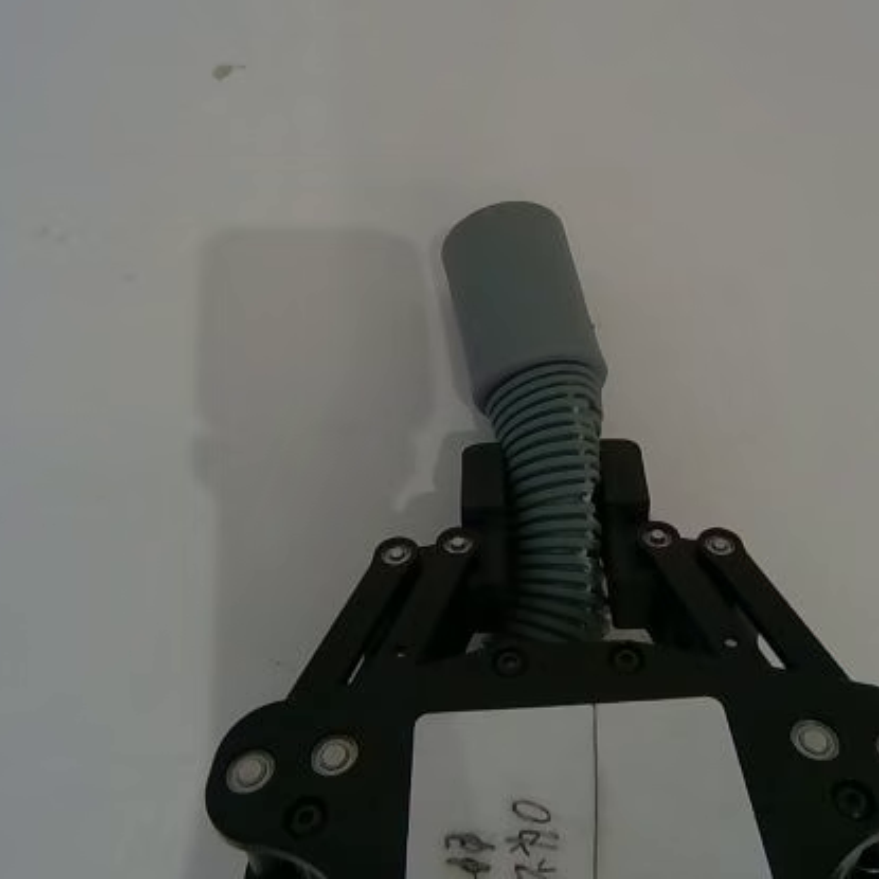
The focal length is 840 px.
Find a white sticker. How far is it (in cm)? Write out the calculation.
Pixel: (570, 780)
Endpoints: (411, 788), (744, 788)
Size in pixels = 744 - 411 = 333 px
True size ≈ 3.9 cm
Depth = focal length · true size / size in pixels = 840 · 3.9 / 333 = 9.8 cm
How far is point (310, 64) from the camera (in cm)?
24.7
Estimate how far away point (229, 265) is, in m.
0.206
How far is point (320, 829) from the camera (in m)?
0.095
